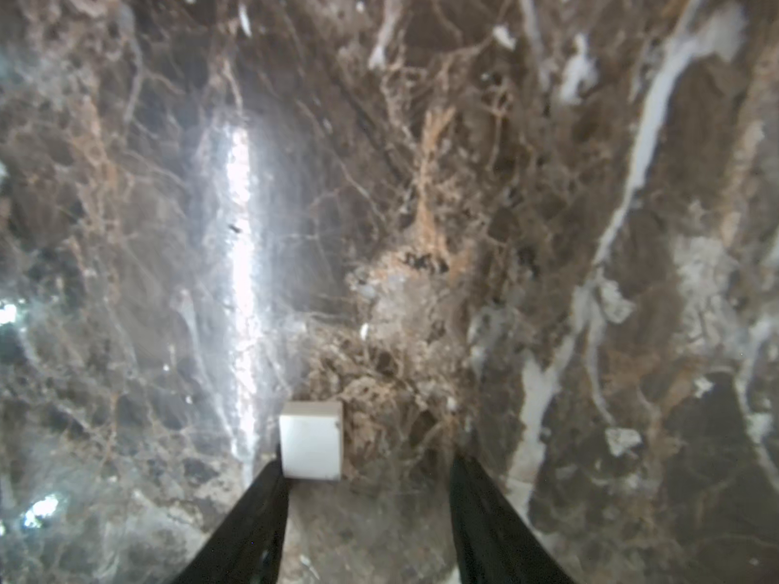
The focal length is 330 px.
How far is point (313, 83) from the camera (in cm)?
7.7
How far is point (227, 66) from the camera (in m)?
0.076
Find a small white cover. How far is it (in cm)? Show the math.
Location: (310, 439)
Edges: (311, 401), (311, 480)
Span in pixels = 480 - 401 = 79 px
Real span ≈ 2.3 cm
Distance from the camera = focal length * real span / span in pixels = 330 * 2.3 / 79 = 9.6 cm
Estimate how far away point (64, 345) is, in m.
0.090
